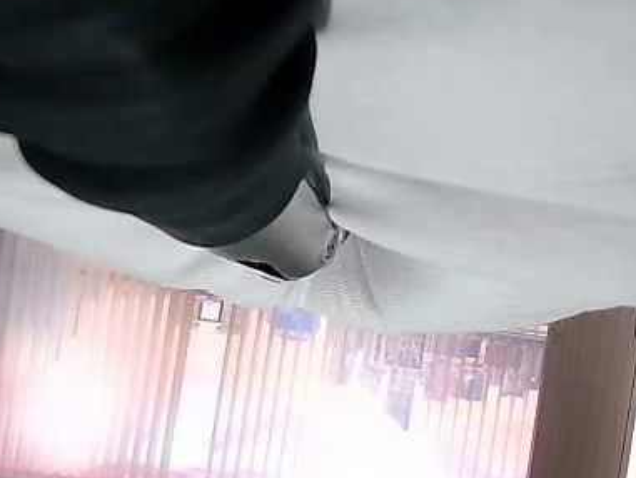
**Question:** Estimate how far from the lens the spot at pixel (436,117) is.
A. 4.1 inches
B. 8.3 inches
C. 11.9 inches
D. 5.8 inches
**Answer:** A

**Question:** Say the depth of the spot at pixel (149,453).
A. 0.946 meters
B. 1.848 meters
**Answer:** B

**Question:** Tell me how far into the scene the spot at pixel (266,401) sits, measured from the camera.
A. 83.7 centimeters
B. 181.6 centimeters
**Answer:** B

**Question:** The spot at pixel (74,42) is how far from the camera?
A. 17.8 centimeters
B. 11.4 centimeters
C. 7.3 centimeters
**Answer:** C

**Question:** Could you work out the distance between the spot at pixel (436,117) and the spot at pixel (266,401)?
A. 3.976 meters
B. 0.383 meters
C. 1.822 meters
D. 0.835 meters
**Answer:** C

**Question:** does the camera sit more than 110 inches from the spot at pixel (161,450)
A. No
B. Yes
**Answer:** A

